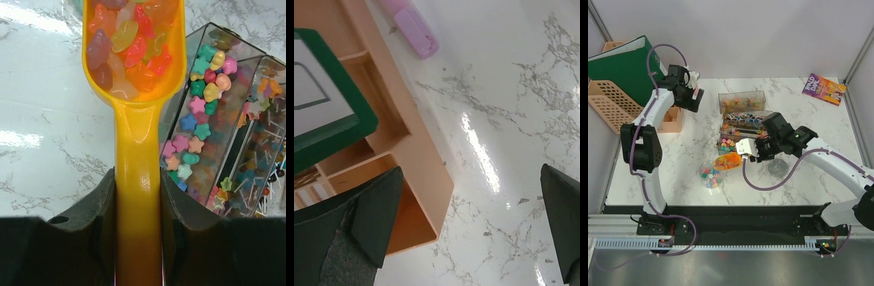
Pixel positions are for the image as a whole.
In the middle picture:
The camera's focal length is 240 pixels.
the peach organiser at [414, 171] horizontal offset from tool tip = left: 46 millimetres
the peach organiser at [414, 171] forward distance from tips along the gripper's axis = 27 millimetres
